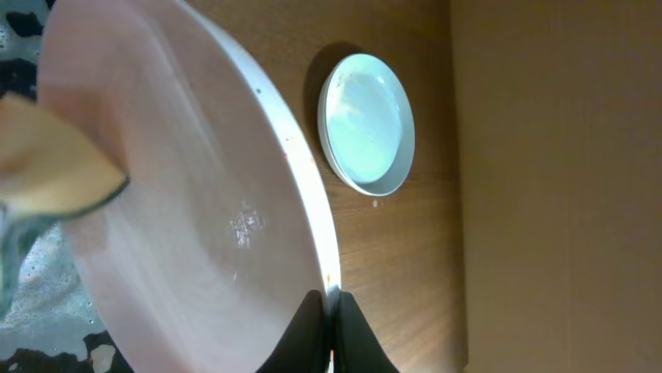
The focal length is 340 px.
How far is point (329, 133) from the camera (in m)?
0.393
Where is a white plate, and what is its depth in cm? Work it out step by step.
Pixel: (364, 112)
Edges: (366, 54), (366, 194)
Span in the image = 194 - 54 = 140 px
Actual span ~ 18.8 cm
Depth = focal length * actual span / span in the image = 340 * 18.8 / 140 = 45.7 cm
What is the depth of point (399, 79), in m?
0.544
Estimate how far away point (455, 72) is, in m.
0.692
